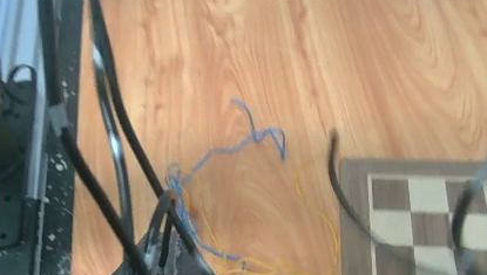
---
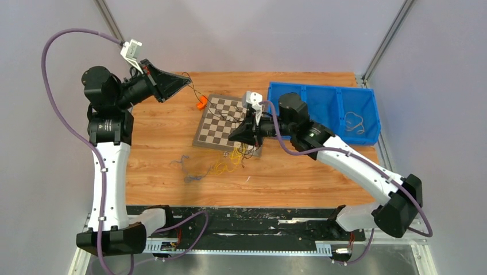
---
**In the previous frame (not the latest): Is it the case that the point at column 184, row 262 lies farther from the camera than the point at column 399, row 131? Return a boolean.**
False

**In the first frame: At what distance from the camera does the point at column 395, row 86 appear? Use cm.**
53.8 cm.

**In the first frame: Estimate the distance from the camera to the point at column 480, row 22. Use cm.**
58.0 cm.

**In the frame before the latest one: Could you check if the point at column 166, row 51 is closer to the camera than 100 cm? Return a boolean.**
True

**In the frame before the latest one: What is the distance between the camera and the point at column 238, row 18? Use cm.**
59.9 cm.

